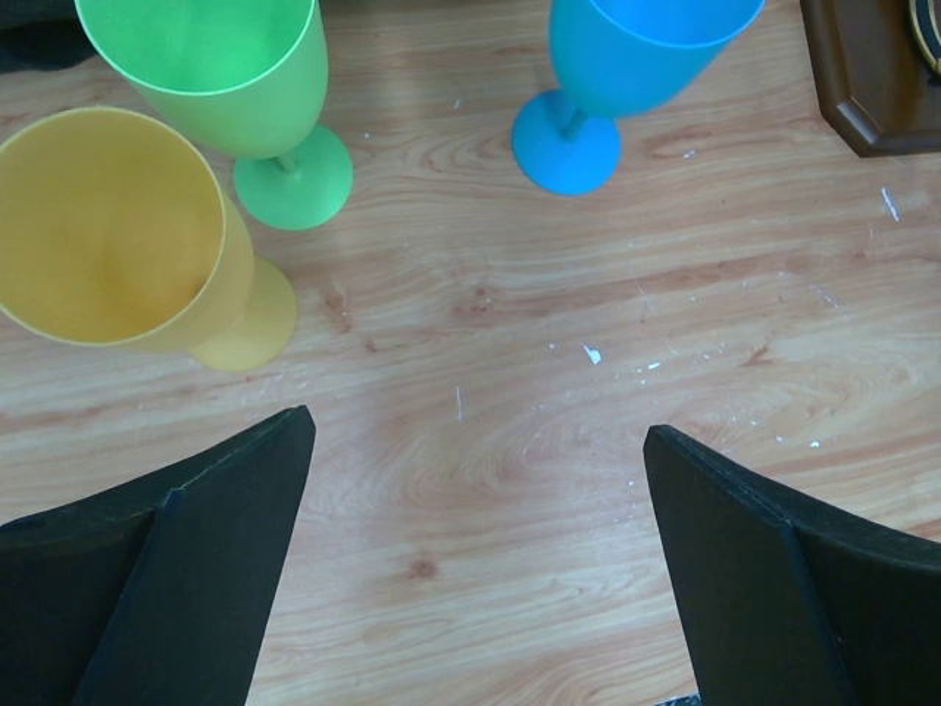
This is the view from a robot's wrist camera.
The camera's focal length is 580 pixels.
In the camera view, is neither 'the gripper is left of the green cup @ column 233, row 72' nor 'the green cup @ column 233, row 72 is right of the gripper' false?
No
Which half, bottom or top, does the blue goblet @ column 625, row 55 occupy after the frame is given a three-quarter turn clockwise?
Top
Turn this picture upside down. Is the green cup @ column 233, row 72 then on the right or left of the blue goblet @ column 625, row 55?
Right
